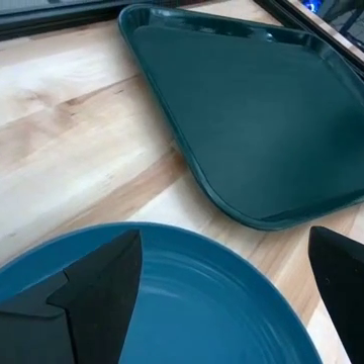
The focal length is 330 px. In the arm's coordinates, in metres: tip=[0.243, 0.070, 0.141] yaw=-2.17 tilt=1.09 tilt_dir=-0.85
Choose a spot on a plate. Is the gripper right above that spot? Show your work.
Plate: at (173, 304)
Spot straight below the gripper: (112, 347)
Error right in the image ≈ 0.039 m
Error up in the image ≈ 0.032 m
Image right, in the arm's axes = (cos(yaw), sin(yaw)) = (cos(-2.17), sin(-2.17)) = (-0.564, -0.826)
Image up, in the arm's axes = (-sin(yaw), cos(yaw)) = (0.826, -0.564)
Move = error right × image right + error up × image up = 0.039 × (-0.564, -0.826) + 0.032 × (0.826, -0.564) = (0.004, -0.050) m
New position = tip + move = (0.243, 0.070) + (0.004, -0.050) = (0.247, 0.020) m
Distance to move = √(0.004² + (-0.050)²) = 0.050 m
Lined up (within 0.02 m)? 0.050 ≥ 0.02, so no
